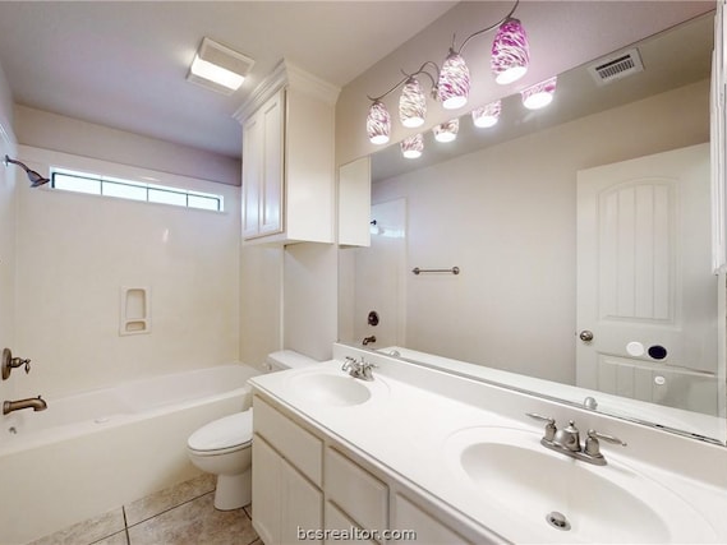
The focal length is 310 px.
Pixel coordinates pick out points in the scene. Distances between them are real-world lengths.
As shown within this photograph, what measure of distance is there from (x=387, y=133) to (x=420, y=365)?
1154mm

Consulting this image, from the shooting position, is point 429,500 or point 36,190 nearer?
point 429,500

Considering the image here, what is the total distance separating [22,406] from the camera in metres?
1.57

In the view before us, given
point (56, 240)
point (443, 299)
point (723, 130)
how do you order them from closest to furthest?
point (723, 130) → point (443, 299) → point (56, 240)

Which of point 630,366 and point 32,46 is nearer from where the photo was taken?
point 630,366

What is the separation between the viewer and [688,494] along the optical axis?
739 mm

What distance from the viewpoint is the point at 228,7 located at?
1302mm

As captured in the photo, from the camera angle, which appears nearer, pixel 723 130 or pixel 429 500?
pixel 723 130

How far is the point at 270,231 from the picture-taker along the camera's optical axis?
1.84m

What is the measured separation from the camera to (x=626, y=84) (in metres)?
0.97

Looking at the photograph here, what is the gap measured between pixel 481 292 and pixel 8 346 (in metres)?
2.72

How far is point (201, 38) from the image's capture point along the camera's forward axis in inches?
58.0

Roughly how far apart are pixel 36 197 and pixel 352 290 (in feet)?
7.54

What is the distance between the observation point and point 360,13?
1351 mm

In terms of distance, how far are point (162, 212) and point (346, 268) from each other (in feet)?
6.06

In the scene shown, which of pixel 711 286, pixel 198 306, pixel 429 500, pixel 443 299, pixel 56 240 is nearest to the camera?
pixel 429 500

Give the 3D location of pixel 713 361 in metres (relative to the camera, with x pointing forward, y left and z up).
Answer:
(0.85, -0.94, -0.24)

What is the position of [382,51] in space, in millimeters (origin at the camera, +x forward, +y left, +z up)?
(1581, -94, 1139)

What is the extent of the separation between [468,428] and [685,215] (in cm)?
88

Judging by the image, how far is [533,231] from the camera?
1.20m

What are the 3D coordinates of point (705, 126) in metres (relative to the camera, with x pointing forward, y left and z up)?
(0.84, -0.91, 0.39)

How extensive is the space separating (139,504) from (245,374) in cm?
120

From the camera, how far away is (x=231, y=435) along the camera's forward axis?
1.74 m
